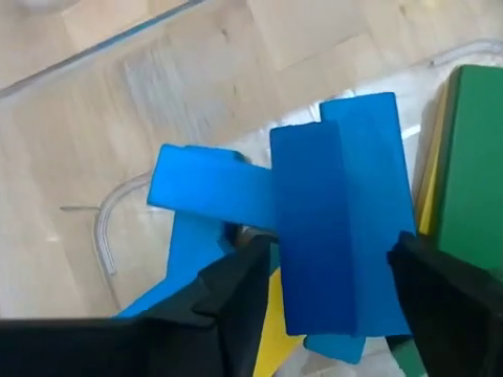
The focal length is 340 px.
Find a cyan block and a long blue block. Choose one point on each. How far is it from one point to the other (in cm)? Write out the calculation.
Cyan block: at (342, 347), depth ~ 14.1 cm
Long blue block: at (209, 186), depth ~ 13.5 cm
Gap in the image plane ~ 8.6 cm
Depth gap = 14.1 - 13.5 = 0.6 cm
Total distance = sqrt(gap in the image plane**2 + depth gap**2) = sqrt(8.6**2 + 0.6**2) = 8.6 cm
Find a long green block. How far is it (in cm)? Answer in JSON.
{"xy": [485, 95], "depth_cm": 12.8}
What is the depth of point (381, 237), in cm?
12.5
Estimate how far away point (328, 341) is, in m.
0.141
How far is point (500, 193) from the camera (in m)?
0.127
